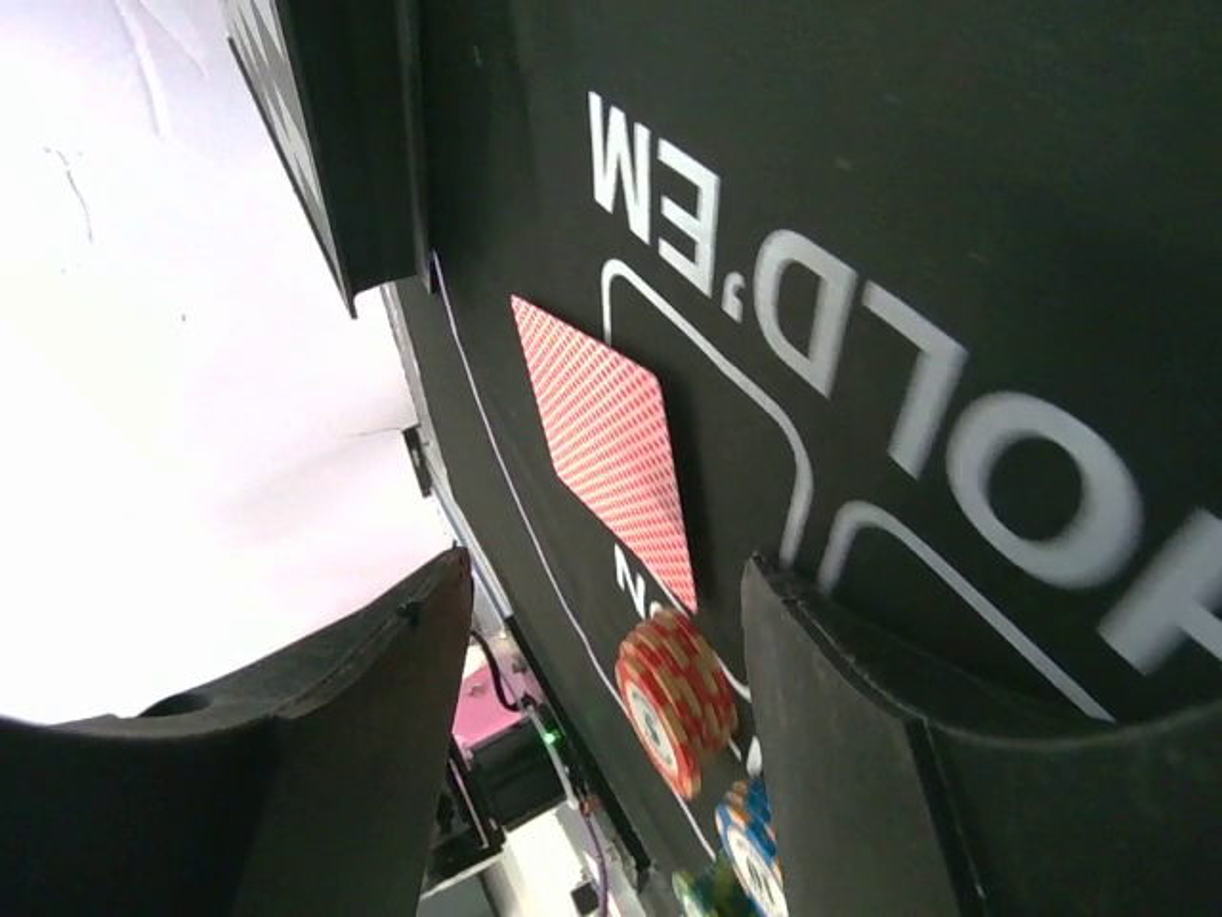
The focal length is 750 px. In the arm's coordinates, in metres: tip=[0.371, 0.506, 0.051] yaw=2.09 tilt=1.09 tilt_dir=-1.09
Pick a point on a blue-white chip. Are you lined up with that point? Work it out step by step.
Blue-white chip: at (755, 841)
Going straight down, the gripper lands at: (721, 516)
Gap right in the image ≈ 0.045 m
Gap up in the image ≈ -0.073 m
Image right, in the arm's axes = (cos(yaw), sin(yaw)) = (cos(2.09), sin(2.09)) = (-0.496, 0.868)
Image up, in the arm's axes = (-sin(yaw), cos(yaw)) = (-0.868, -0.496)
Move = gap right * image right + gap up * image up = 0.045 * (-0.496, 0.868) + (-0.073) * (-0.868, -0.496) = (0.041, 0.075) m
Target = tip + move = (0.371, 0.506) + (0.041, 0.075) = (0.412, 0.581) m
Length of the move = sqrt(0.041^2 + 0.075^2) = 0.085 m
Lined up (within 0.02 m)? 0.085 >= 0.02, so no
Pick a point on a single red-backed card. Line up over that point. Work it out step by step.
Single red-backed card: at (608, 446)
Going straight down, the gripper lands at: (721, 516)
Gap right in the image ≈ -0.044 m
Gap up in the image ≈ -0.017 m, after correcting for the viewing angle (in raw pixels, the point is above the landing spot)
Image right, in the arm's axes = (cos(yaw), sin(yaw)) = (cos(2.09), sin(2.09)) = (-0.496, 0.868)
Image up, in the arm's axes = (-sin(yaw), cos(yaw)) = (-0.868, -0.496)
Move = gap right * image right + gap up * image up = -0.044 * (-0.496, 0.868) + (-0.017) * (-0.868, -0.496) = (0.037, -0.030) m
Target = tip + move = (0.371, 0.506) + (0.037, -0.030) = (0.408, 0.476) m
Length of the move = sqrt(0.037^2 + (-0.030)^2) = 0.048 m
Lined up already (within 0.02 m)? 0.048 >= 0.02, so no
